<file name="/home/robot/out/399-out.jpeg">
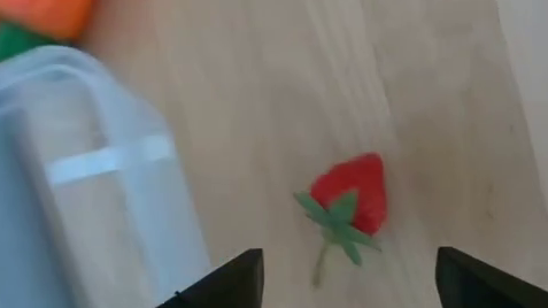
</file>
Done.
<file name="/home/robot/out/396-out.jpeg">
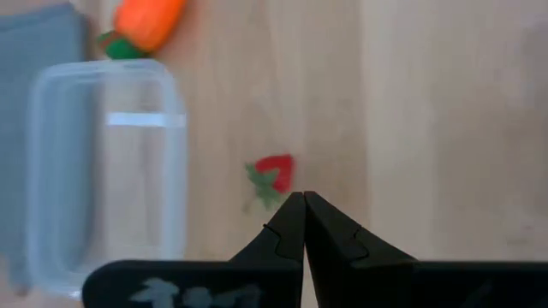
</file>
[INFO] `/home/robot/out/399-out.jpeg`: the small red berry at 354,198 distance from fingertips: 1.5 in
